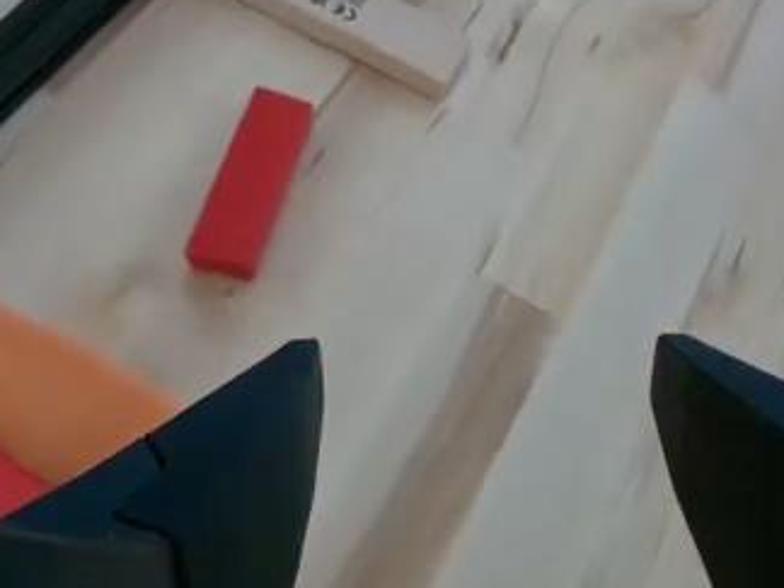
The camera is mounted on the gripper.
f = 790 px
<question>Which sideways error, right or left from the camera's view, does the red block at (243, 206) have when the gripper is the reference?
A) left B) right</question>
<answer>A</answer>
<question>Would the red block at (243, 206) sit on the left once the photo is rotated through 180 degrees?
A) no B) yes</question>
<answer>A</answer>
